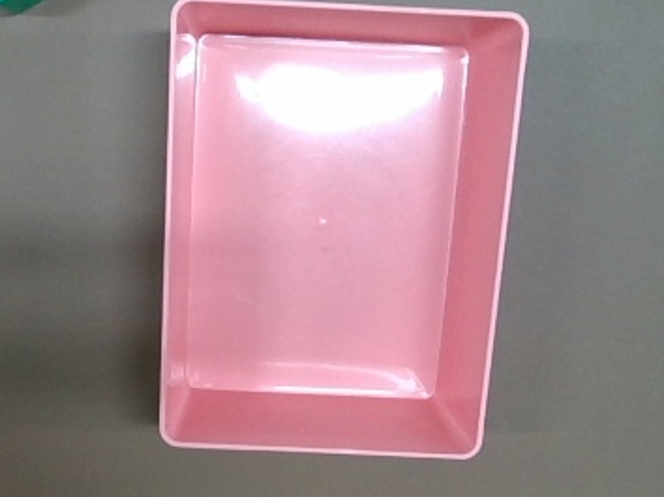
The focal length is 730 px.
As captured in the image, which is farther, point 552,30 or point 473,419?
point 552,30

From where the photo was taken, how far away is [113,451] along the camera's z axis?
626 millimetres

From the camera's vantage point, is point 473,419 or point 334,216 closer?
point 473,419

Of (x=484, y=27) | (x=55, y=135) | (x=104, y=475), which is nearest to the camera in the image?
(x=484, y=27)

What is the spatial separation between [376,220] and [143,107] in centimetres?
21.3

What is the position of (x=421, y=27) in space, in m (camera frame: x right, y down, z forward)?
(0.063, -0.160, 0.542)

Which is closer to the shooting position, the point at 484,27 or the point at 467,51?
the point at 484,27

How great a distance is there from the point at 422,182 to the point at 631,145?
174 millimetres

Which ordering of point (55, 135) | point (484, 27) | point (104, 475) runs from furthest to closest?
1. point (104, 475)
2. point (55, 135)
3. point (484, 27)

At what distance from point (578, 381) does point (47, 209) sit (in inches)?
19.01

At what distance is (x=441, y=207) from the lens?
621 millimetres

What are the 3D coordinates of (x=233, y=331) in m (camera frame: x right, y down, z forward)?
(-0.086, 0.071, 0.621)

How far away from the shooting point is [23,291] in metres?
0.594

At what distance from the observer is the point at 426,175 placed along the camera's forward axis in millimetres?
615

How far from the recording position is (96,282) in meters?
0.600

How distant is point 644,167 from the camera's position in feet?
2.085

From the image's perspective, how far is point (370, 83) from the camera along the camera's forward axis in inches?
23.54

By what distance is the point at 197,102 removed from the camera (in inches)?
22.99

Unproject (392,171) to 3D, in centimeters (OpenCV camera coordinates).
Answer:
(4.9, -6.3, 61.2)

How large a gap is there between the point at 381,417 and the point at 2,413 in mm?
332

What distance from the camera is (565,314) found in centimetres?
65.0

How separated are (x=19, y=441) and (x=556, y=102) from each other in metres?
0.544

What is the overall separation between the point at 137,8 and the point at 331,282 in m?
0.273
